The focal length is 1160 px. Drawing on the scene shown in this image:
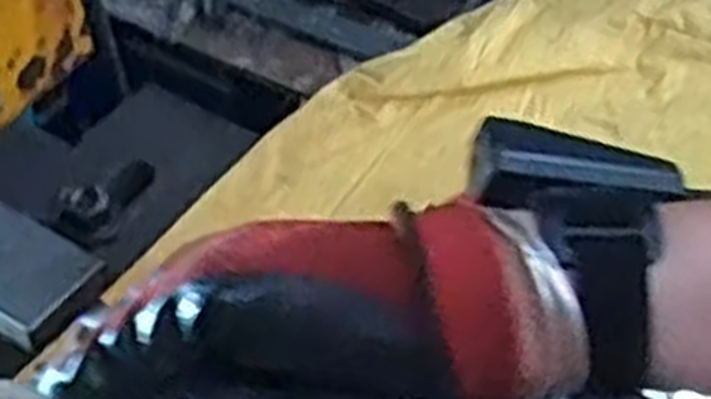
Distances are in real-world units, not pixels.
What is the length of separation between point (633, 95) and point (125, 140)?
0.221 meters

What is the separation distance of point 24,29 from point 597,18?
0.295m

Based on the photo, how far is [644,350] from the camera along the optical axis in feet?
1.085

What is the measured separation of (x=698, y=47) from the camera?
0.512m

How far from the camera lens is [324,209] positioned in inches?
18.65

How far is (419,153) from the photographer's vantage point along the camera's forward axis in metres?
0.486

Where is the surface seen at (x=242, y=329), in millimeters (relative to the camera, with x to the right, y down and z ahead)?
(-32, 37, 332)

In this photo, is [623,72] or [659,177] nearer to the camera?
[659,177]

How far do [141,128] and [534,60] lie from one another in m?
0.174

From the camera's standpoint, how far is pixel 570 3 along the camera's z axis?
52.8cm

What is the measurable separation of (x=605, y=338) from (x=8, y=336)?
229 mm

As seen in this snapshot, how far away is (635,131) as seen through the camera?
0.485 m

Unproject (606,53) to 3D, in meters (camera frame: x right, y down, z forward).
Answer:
(0.111, -0.065, 0.512)

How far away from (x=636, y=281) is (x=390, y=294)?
7.1 cm

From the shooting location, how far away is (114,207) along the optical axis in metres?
0.486

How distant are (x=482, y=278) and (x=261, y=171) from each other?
0.586 feet

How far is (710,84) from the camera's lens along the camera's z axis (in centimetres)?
49.4

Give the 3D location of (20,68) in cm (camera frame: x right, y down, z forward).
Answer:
(-8.5, -3.3, 30.4)

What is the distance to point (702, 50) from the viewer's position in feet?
1.676
